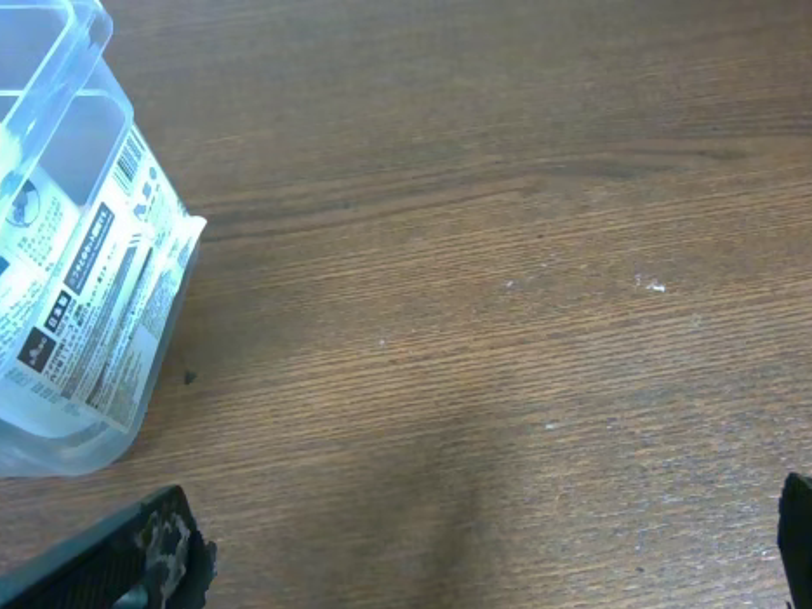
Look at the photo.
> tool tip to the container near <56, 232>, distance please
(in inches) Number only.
5.6
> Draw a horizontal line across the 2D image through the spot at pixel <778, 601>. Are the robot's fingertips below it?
no
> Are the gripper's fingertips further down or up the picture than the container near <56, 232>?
down
